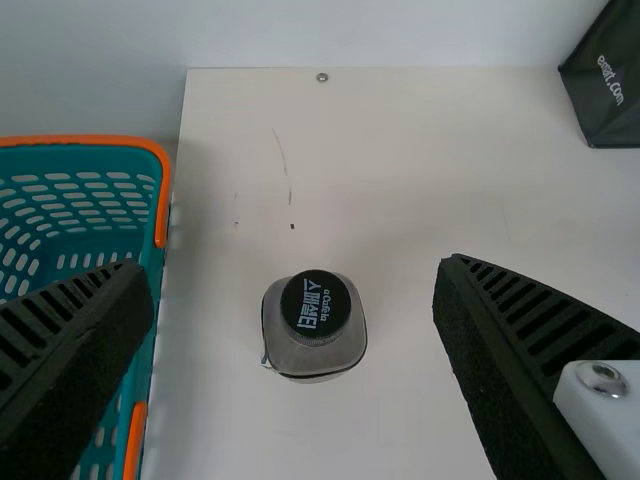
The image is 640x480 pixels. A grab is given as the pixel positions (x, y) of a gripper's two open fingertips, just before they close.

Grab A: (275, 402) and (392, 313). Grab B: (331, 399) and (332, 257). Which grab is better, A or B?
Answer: B

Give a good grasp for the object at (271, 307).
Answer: [[307, 259], [317, 394]]

